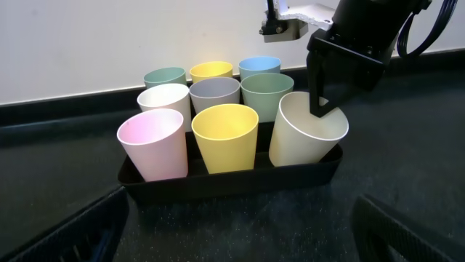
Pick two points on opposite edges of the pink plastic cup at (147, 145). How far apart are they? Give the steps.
Physical span ~ 6.9 cm
Edge pixels: (124, 148), (185, 141)
Apparent span = sqrt((185 - 124)**2 + (148 - 141)**2) = 61 px
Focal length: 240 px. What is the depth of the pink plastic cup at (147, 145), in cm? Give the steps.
Distance = focal length * physical span / apparent span = 240 * 6.9 / 61 = 27.1 cm
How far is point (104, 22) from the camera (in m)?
0.417
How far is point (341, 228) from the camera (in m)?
0.239
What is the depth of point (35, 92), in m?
0.479
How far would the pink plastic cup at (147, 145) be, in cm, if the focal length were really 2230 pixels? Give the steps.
Distance = focal length * physical span / apparent span = 2230 * 6.9 / 61 = 252.2 cm
